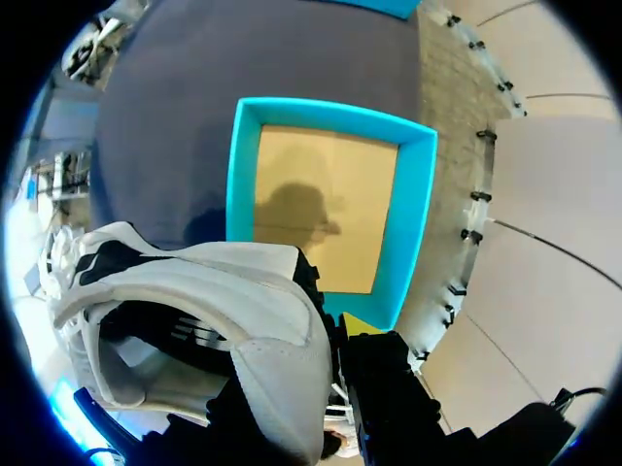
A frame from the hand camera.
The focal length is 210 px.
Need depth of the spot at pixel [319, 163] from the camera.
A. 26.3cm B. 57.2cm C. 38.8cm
C. 38.8cm
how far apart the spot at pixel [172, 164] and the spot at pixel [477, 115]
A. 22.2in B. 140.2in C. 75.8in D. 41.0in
C. 75.8in
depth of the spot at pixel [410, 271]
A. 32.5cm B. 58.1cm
A. 32.5cm
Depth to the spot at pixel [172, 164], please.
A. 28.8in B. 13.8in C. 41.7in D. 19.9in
B. 13.8in
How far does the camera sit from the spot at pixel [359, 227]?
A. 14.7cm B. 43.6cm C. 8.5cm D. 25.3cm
B. 43.6cm
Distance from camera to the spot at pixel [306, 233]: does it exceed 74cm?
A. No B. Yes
A. No
